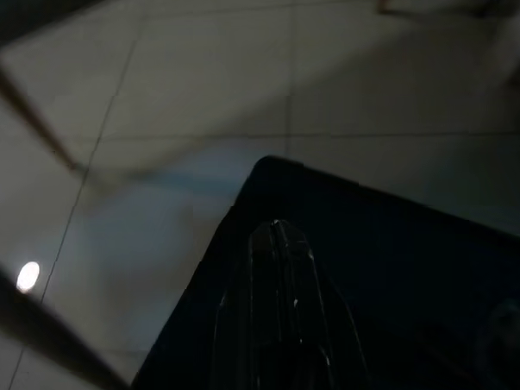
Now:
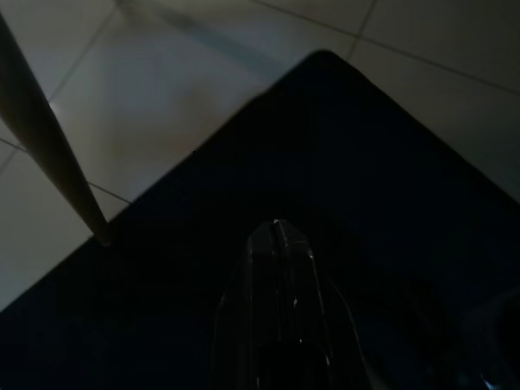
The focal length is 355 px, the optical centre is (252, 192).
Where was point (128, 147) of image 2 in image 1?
[129, 301]
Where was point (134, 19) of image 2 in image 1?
[101, 186]
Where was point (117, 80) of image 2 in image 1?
[102, 243]
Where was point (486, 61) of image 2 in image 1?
[399, 119]
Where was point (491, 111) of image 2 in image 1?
[421, 156]
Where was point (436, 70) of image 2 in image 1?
[363, 139]
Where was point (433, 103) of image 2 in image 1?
[372, 166]
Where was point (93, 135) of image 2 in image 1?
[94, 301]
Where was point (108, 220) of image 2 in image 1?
[129, 383]
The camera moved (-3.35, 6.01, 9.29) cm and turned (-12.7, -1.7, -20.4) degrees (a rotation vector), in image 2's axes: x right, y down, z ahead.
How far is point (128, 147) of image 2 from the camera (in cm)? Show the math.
In image 1: (129, 301)
Lens distortion: small
With the camera's turn undone = (129, 301) rotated by (12.7, 1.7, 20.4) degrees = (128, 175)
Disparity in y = 175 - 147 = 28 px
Pixels from centre = 175 - 192 = -17 px
Depth = (focal length × move down - pixels from centre × move ahead) / disparity = (355 × 6.01 - (-17) × 9.29) / 28 = (2133.55 - (-157.93)) / 28 = 2291.48 / 28 = 81.8 cm
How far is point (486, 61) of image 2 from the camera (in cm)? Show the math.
In image 1: (399, 119)
Lens distortion: small
With the camera's turn undone = (399, 119) rotated by (12.7, 1.7, 20.4) degrees = (452, 96)
Disparity in y = 96 - 61 = 35 px
Pixels from centre = 96 - 192 = -96 px
Depth = (focal length × move down - pixels from centre × move ahead) / disparity = (355 × 6.01 - (-96) × 9.29) / 35 = (2133.55 - (-891.84)) / 35 = 3025.39 / 35 = 86.4 cm
